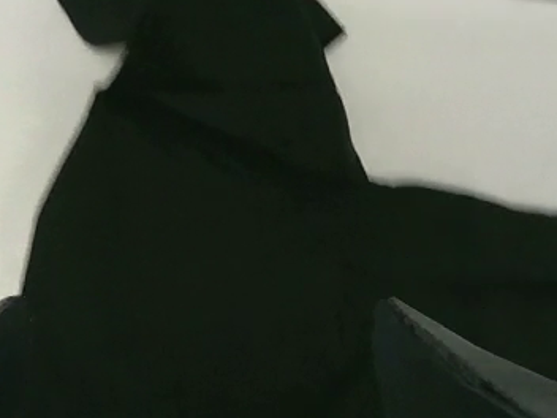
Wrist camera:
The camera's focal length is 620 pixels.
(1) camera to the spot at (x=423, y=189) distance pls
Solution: 422 millimetres from the camera.
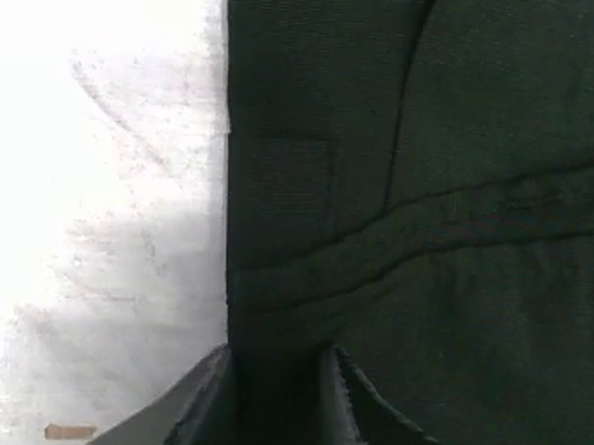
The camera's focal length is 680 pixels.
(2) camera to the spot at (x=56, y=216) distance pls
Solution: 134 millimetres from the camera.
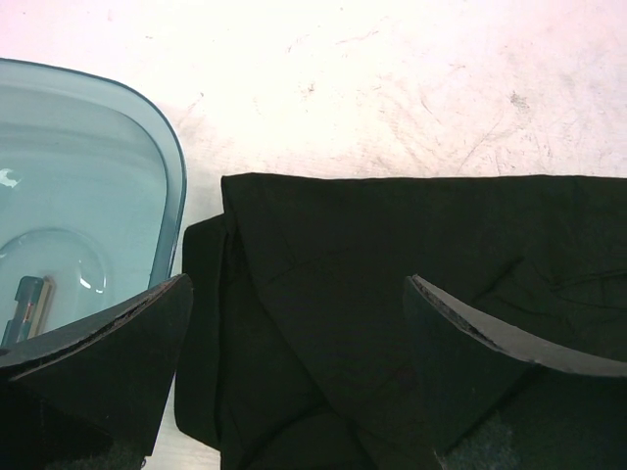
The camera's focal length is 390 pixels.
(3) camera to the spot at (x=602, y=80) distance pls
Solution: 366 millimetres from the camera.
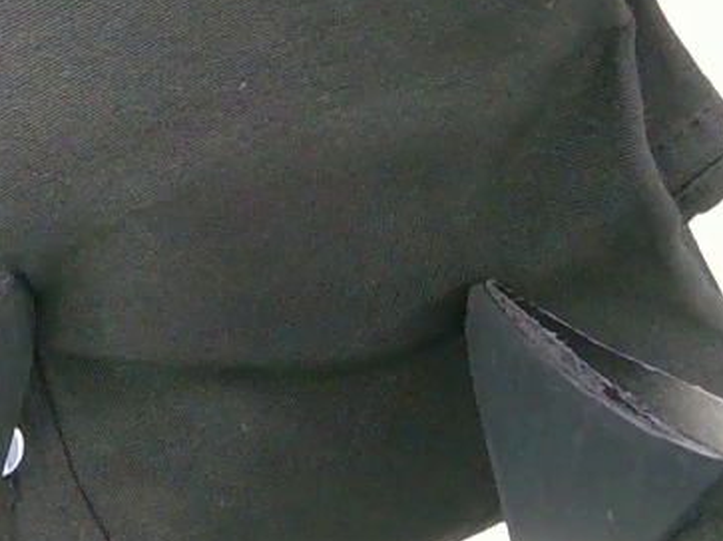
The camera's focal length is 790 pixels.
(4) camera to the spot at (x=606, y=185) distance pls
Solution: 136 millimetres from the camera.
